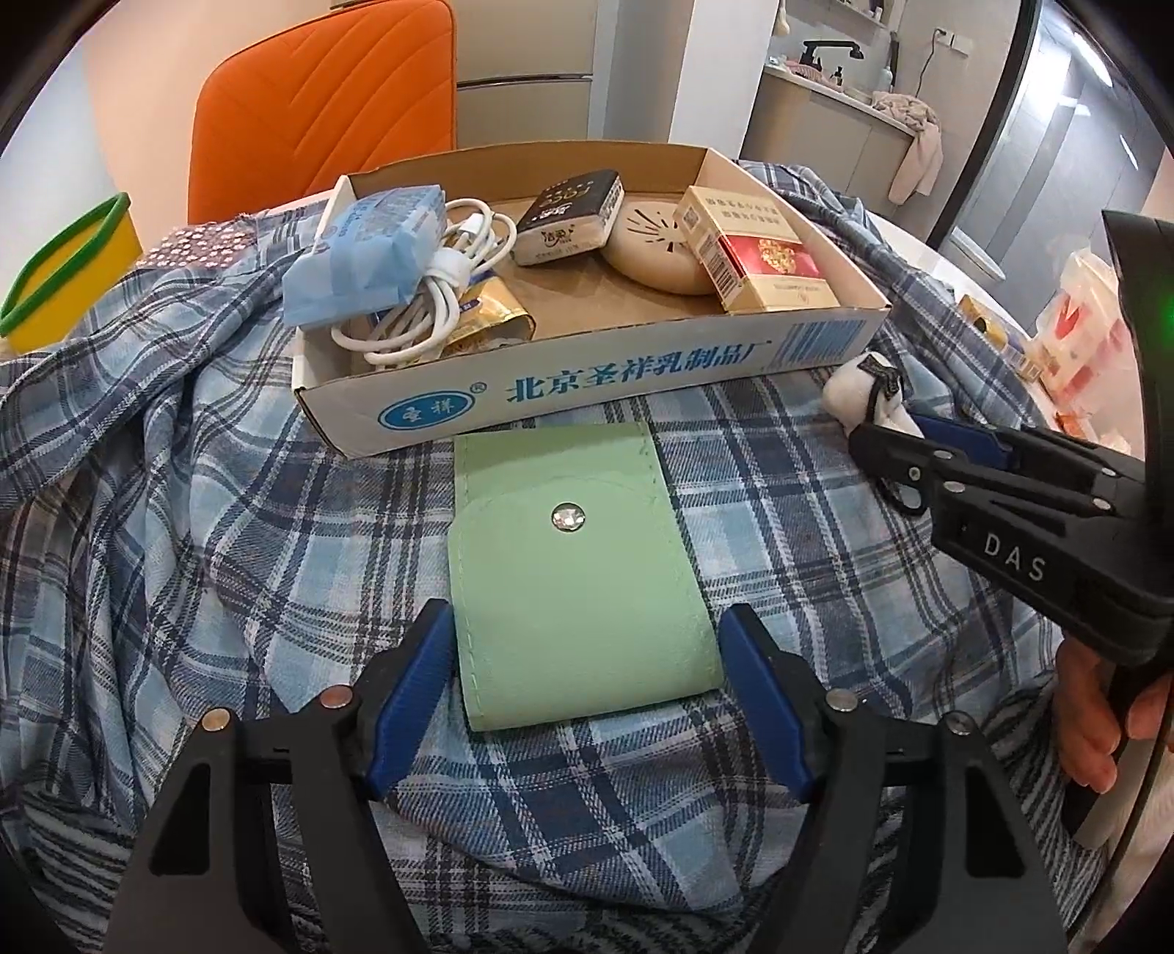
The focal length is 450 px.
### Suppose the blue tissue pack at (367, 250) moved straight down the image without any sideways drift. Would it end up in the right half of the frame?
no

### Would the blue tissue pack at (367, 250) appear on the right or left if this photo were shown mirrored?
right

### If each half of the frame held a separate inventory, which half's inventory, left or right, would be missing the plaid shirt at (221, 514)?
right

### If this image were mirrored left-to-right, would the cigarette pack at (756, 250) then be to the right or left of the dark pack at (569, 217)?
left

### Between the claim that the cigarette pack at (756, 250) is further left than the green pouch and the claim that the green pouch is further left than the cigarette pack at (756, 250), which is correct, the first claim or the second claim?
the second claim

